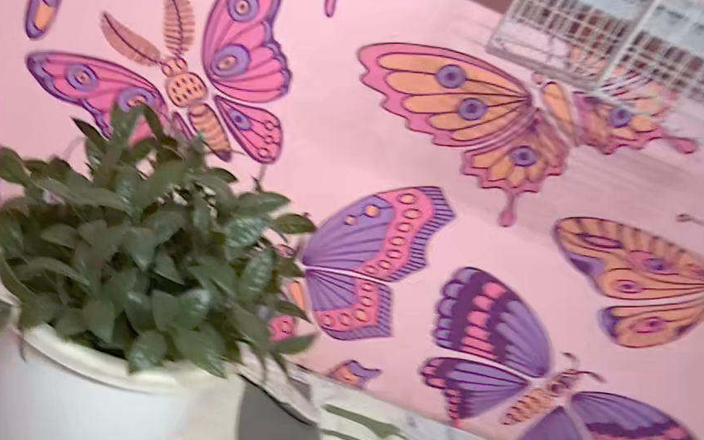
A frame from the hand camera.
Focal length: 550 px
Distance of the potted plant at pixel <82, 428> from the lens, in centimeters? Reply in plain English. Looking through the camera, the potted plant at pixel <82, 428> is about 26.0cm away.
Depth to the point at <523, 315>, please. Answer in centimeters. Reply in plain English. The z-distance from the camera to the point at <523, 315> is 65.9cm.
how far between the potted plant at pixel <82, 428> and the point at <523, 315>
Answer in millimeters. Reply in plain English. The vector from the potted plant at pixel <82, 428> to the point at <523, 315> has a length of 499mm.
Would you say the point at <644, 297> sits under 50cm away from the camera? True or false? False
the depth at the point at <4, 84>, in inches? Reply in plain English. From the viewpoint of this photo, the point at <4, 84> is 17.6in away.
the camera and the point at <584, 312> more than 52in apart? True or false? False
